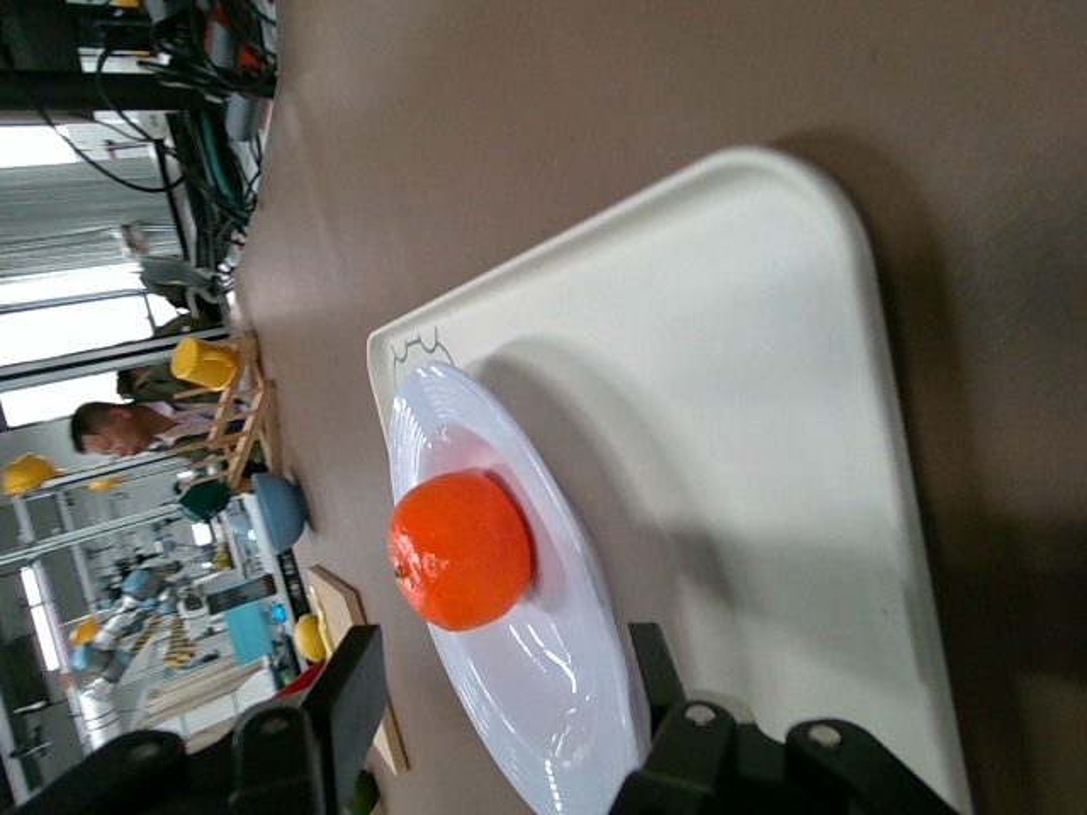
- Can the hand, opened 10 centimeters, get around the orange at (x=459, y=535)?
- yep
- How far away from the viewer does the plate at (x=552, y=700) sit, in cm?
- approximately 32.3 centimeters
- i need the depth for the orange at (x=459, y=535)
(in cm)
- approximately 29.1 centimeters
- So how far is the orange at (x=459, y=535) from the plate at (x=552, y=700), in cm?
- approximately 10.2 centimeters
